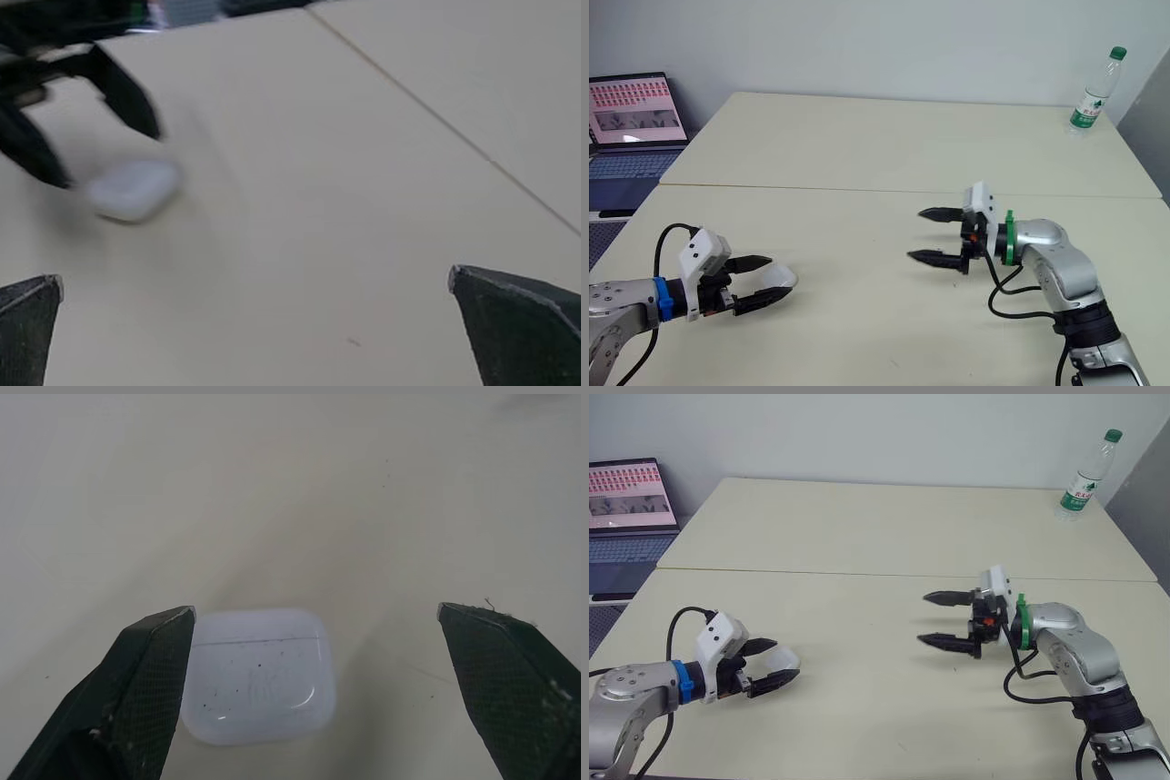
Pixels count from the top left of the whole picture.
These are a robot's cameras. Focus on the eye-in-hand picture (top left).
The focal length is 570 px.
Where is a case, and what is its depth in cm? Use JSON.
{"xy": [134, 188], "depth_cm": 35.7}
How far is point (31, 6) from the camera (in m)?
0.298
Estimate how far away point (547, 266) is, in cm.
27.5
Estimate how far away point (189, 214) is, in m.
0.343
